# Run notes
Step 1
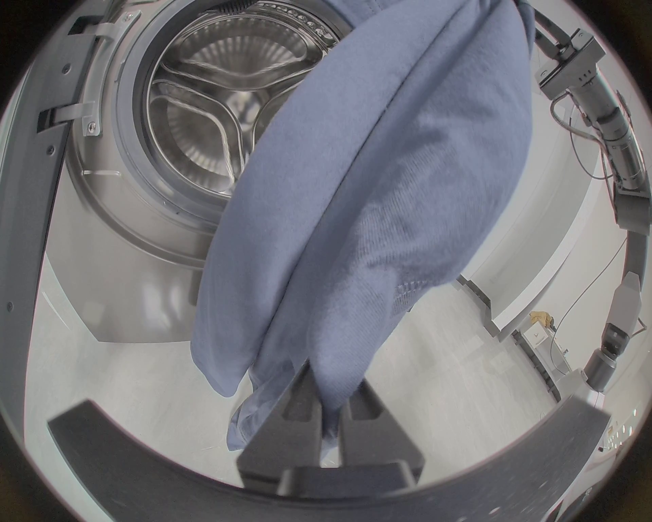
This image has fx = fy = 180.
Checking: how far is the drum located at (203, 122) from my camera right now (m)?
0.288

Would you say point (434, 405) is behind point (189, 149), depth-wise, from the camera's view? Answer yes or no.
Yes.

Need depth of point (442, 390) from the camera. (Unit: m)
0.507

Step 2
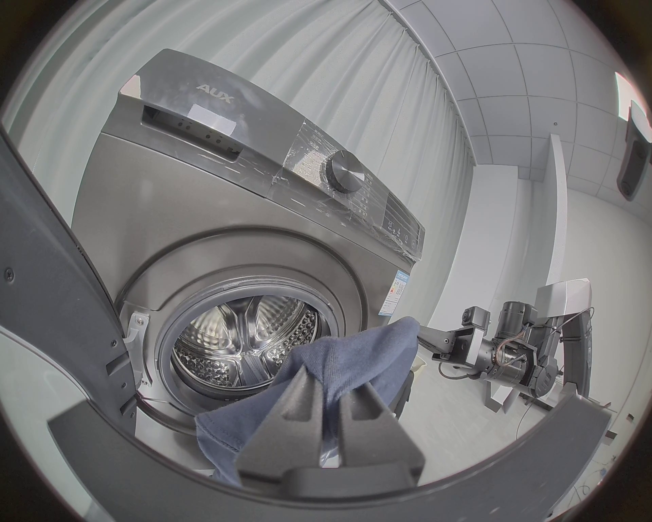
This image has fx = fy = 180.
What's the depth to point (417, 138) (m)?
1.127

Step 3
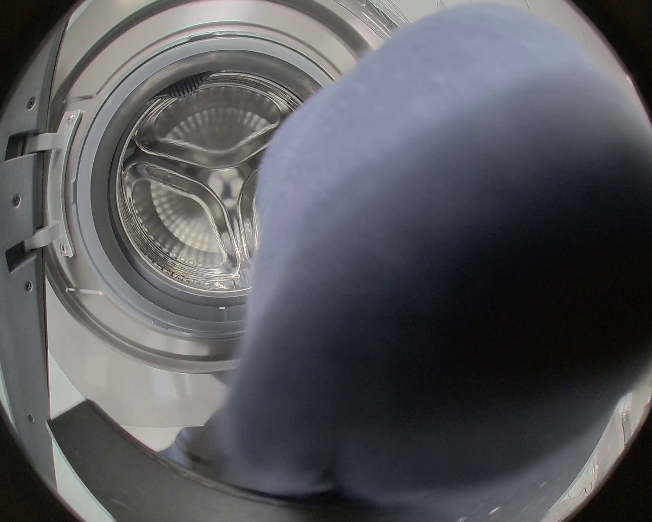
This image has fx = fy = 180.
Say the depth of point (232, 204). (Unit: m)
0.383

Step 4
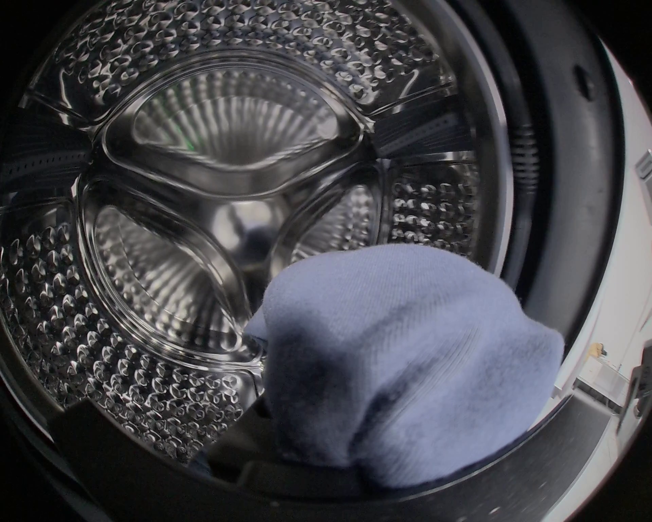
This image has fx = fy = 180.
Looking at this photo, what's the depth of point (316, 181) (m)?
0.236

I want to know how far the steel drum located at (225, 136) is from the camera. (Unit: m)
0.168

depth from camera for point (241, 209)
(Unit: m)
0.200

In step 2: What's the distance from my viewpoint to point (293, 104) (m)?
0.635

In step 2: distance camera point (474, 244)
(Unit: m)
1.932

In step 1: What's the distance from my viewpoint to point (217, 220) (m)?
0.196

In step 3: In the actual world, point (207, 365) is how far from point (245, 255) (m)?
0.319

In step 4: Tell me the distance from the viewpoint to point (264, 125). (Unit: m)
0.187

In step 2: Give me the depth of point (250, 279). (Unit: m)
0.212

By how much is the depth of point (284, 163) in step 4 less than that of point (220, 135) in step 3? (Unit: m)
0.096

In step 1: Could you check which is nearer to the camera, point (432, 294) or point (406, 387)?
point (406, 387)

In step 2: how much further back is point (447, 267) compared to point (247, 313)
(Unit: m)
1.479

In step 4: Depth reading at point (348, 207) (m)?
0.288

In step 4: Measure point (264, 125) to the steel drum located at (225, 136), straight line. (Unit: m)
0.053

